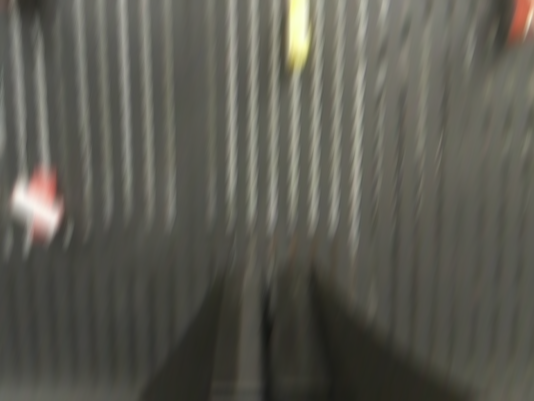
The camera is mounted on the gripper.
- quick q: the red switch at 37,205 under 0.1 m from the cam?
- No
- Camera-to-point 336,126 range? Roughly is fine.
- About 0.32 m
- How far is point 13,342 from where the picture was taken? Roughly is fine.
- About 0.34 m
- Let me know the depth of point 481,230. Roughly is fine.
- About 0.32 m
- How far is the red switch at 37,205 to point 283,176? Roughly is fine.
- About 0.19 m
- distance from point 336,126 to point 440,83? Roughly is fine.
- About 0.08 m
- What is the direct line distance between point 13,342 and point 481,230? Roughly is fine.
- About 0.38 m
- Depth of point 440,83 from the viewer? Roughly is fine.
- About 0.31 m
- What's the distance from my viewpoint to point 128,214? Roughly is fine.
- About 0.33 m
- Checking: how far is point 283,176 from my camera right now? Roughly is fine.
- About 0.32 m
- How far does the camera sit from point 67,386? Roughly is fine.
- About 0.34 m
